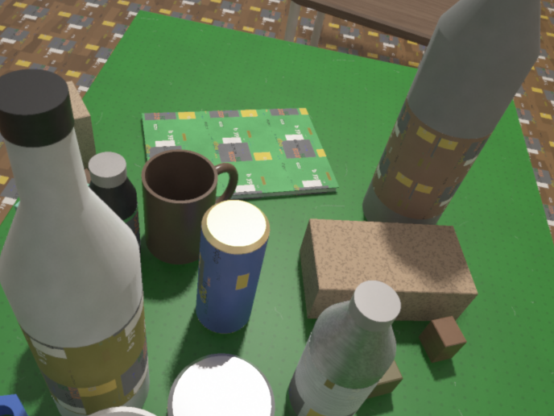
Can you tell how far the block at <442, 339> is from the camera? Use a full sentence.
The z-distance from the camera to the block at <442, 339> is 18.5 in.

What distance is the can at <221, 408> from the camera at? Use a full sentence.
The z-distance from the camera to the can at <221, 408> is 15.7 in.

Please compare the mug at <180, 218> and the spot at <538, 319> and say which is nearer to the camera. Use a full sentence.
Looking at the mug at <180, 218> and the spot at <538, 319>, the camera sits closer to the mug at <180, 218>.

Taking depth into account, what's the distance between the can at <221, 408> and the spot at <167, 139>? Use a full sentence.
The actual distance between the can at <221, 408> and the spot at <167, 139> is close to 13.4 in.

